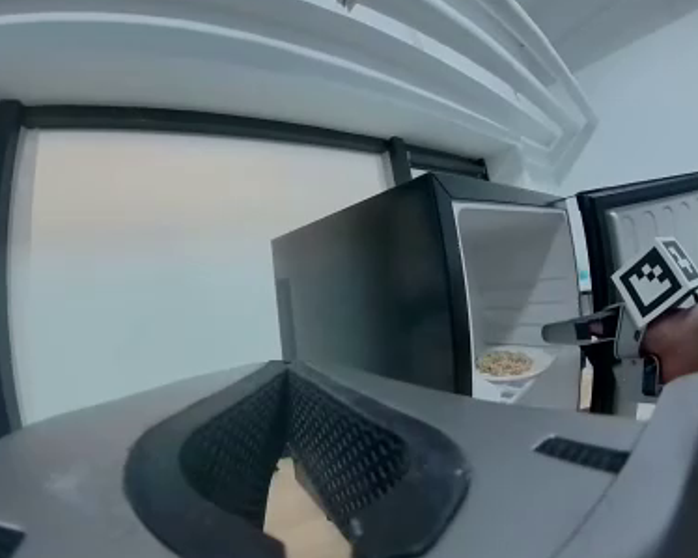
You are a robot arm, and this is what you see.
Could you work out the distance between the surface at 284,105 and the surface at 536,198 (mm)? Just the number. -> 917
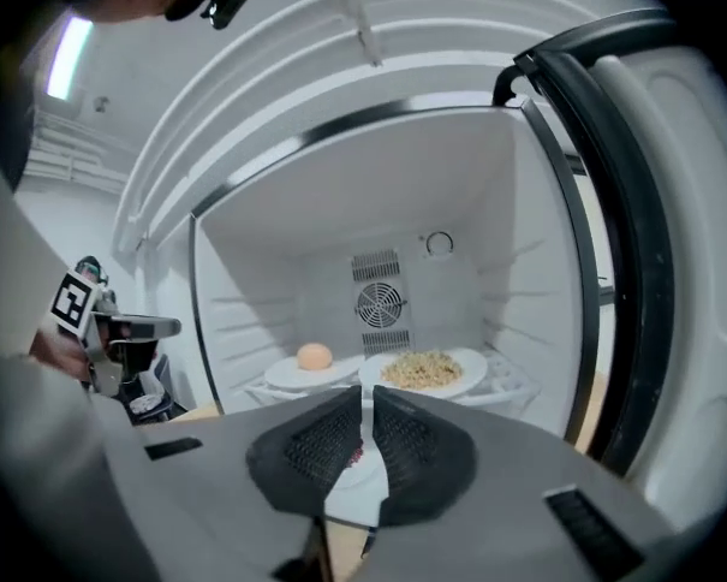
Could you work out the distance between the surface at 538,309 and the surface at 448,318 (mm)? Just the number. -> 177
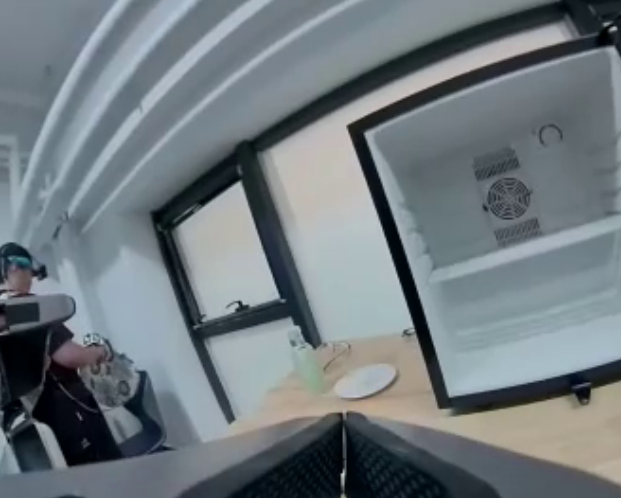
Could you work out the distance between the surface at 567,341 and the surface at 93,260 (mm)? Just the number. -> 2612
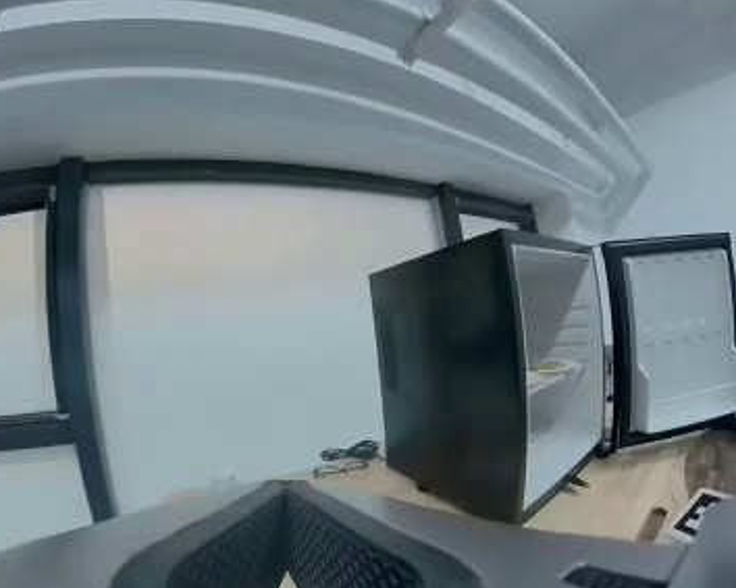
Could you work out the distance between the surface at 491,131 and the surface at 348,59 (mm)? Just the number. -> 916
